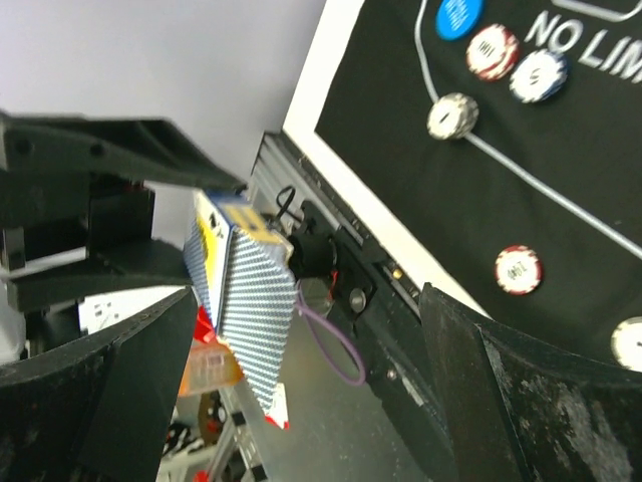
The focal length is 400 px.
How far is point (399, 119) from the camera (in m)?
0.460
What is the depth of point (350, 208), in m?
0.538
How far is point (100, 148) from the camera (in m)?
0.212
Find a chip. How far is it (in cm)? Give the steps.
Position in the image: (518, 266)
Opposite edges: (518, 245), (518, 294)
Size in the image = 294 - 245 = 49 px
True size ≈ 4.3 cm
Depth = focal length · true size / size in the image = 400 · 4.3 / 49 = 35.1 cm
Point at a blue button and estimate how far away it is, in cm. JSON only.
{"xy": [457, 15], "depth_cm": 38.7}
